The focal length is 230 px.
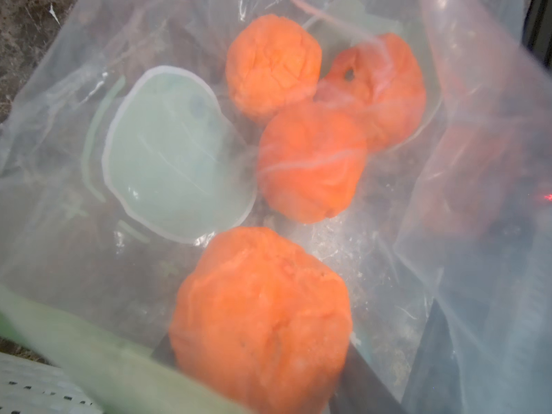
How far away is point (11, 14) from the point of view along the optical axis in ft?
0.571

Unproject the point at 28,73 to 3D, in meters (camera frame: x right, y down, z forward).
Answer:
(-0.206, -0.104, 0.173)

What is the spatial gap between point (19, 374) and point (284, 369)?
8.33 inches

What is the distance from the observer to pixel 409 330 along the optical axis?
245 millimetres

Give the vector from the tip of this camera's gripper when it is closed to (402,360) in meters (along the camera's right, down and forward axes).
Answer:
(0.131, 0.090, 0.144)

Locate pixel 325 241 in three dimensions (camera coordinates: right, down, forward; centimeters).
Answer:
(4.6, 3.1, 22.8)

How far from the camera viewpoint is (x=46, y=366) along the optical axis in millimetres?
156

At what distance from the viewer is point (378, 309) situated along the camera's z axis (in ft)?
0.780

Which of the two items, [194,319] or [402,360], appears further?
[402,360]

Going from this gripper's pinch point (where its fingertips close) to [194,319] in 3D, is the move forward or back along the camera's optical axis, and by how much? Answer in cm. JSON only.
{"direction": "back", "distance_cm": 2.2}

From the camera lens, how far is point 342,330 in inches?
3.07

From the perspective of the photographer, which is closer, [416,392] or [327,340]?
[327,340]

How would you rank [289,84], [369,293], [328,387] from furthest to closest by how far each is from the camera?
[369,293] > [289,84] > [328,387]

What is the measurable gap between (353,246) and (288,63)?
0.163 meters

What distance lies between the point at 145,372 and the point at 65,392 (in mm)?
164

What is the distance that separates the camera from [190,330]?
7.1cm

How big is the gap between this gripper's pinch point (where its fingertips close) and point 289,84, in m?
0.148

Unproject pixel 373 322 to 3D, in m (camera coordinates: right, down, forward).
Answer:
(0.093, 0.104, 0.235)

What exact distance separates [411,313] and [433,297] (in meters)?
0.031

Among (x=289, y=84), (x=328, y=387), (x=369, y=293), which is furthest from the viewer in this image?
(x=369, y=293)

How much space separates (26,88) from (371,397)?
290 millimetres

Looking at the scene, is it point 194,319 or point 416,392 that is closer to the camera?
point 194,319

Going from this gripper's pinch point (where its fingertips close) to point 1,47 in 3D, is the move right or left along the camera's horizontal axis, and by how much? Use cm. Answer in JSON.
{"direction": "left", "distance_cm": 21.8}

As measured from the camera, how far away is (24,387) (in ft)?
0.476

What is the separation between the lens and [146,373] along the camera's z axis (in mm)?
66

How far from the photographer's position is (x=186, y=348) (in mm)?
70

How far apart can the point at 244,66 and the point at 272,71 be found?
0.065 feet
